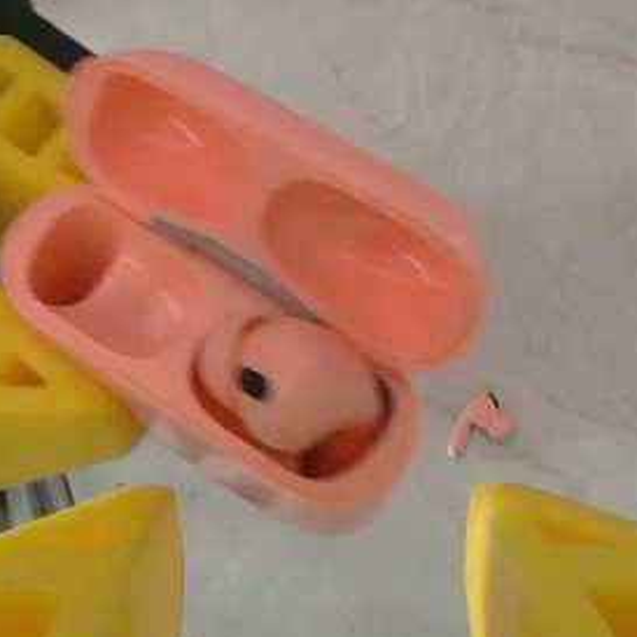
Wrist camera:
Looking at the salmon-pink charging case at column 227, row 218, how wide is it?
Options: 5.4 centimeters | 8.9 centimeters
5.4 centimeters
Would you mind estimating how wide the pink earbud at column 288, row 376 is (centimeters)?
1.7 centimeters
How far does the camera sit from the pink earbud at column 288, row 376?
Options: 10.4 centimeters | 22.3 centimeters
10.4 centimeters
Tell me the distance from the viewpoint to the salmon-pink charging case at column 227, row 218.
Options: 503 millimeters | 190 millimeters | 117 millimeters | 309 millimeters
117 millimeters
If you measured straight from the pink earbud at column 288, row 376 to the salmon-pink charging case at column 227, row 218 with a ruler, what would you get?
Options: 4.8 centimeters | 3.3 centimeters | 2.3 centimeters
2.3 centimeters
